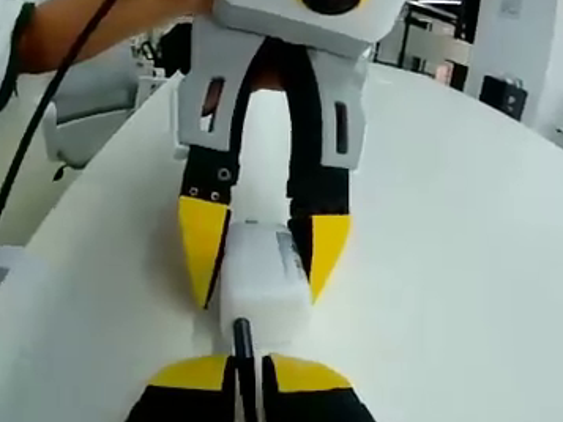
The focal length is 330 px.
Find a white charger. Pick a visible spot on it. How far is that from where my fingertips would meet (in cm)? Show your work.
Where the fingertips would meet: pixel (276, 346), depth: about 12.8 cm
White charger: pixel (264, 277), depth: about 12.9 cm
Forward = object depth - fingertip depth = 12.9 - 12.8 = 0.1 cm
Right of the fingertips: about -0.5 cm
Down from the fingertips: about -2.9 cm
Total distance = sqrt(forward^2 + right^2 + down^2) = sqrt(0.1^2 + (-0.5)^2 + (-2.9)^2) = 2.9 cm
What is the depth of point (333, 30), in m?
0.126
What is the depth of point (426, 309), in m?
0.165
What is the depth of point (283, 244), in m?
0.147
